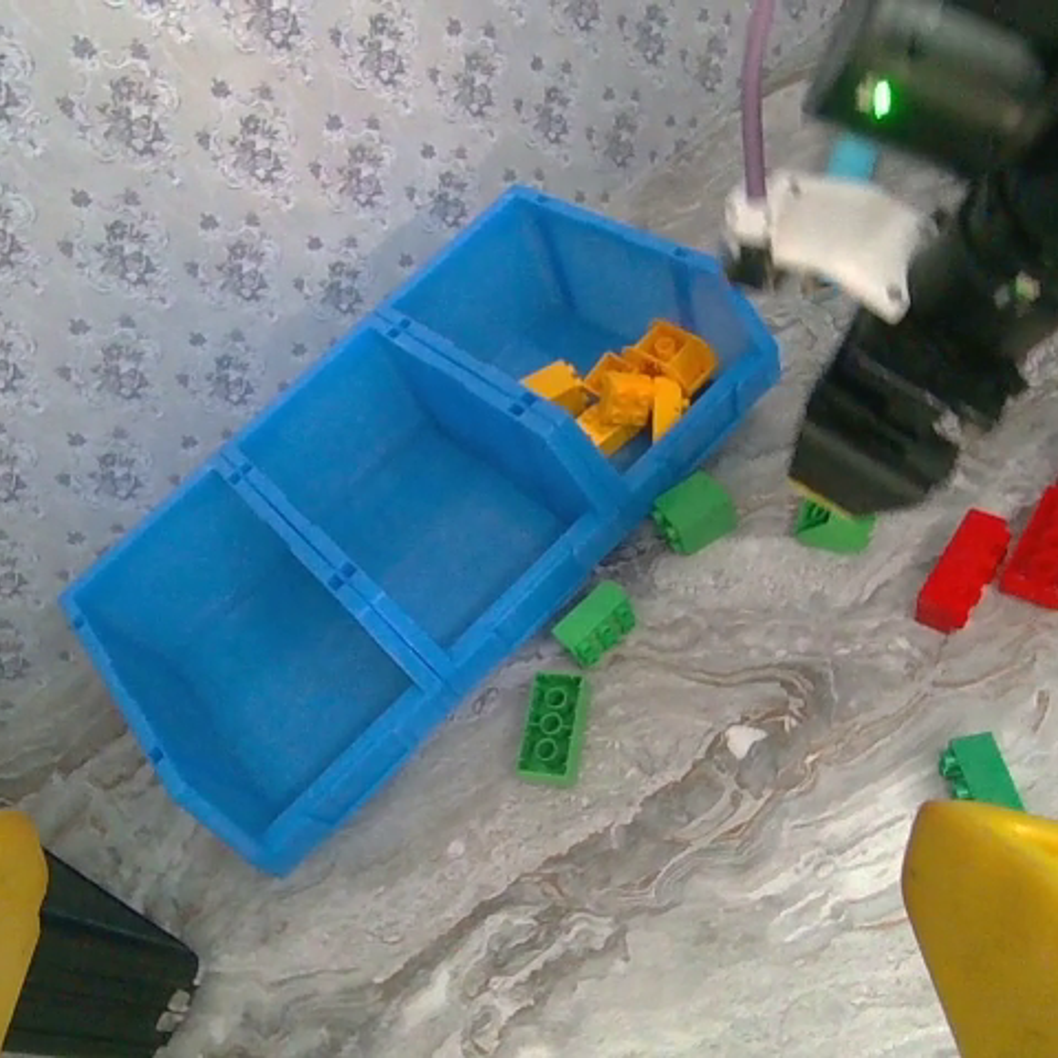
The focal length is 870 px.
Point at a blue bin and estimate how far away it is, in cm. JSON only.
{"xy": [285, 629], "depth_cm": 65.0}
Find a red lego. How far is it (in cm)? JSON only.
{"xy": [966, 567], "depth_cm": 46.2}
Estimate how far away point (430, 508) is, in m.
0.661
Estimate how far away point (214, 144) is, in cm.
58.2
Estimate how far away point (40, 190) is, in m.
0.537
